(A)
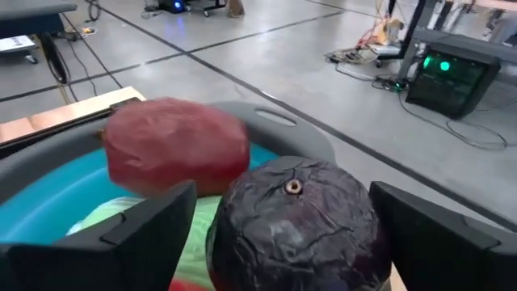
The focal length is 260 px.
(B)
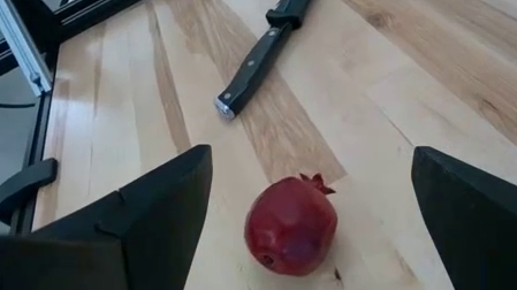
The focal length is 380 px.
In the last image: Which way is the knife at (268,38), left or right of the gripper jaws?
Left.

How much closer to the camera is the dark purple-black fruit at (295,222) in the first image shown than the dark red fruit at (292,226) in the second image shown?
10.0 centimetres.

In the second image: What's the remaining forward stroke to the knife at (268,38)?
22.7 centimetres.

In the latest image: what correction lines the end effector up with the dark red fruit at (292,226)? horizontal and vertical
0.5 centimetres left; 6.2 centimetres down.

